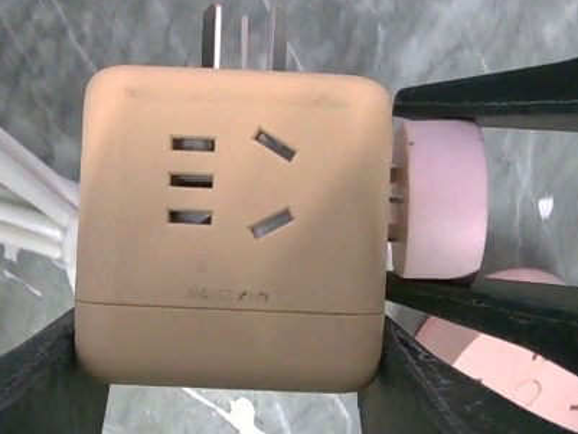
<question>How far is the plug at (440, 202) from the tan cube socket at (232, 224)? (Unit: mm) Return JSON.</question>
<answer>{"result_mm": 41}</answer>
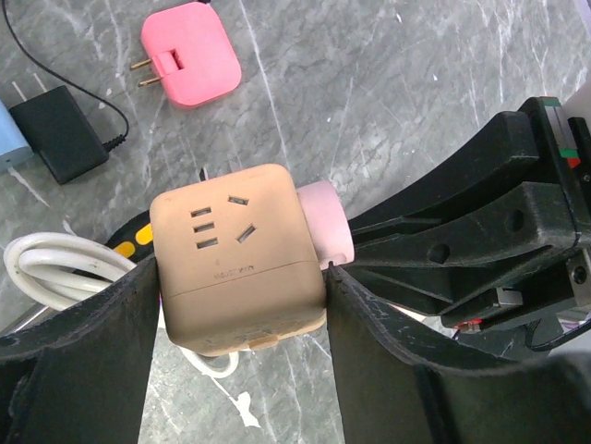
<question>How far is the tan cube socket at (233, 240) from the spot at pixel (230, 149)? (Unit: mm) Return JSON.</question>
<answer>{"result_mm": 184}</answer>
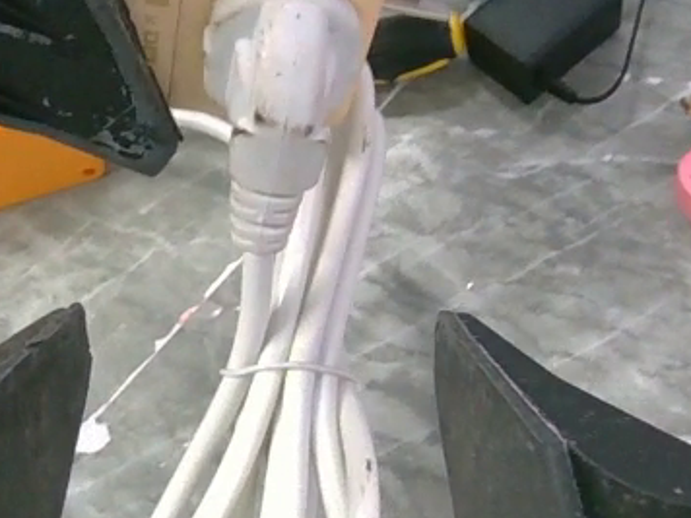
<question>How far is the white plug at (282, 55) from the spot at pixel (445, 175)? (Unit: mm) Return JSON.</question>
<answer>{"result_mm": 170}</answer>
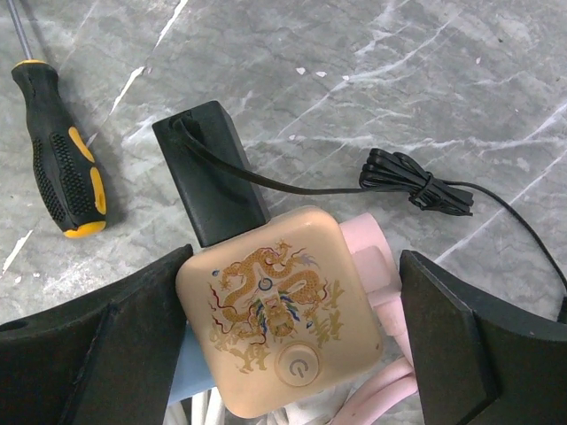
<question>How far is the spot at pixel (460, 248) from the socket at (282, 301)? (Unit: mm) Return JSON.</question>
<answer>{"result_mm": 127}</answer>
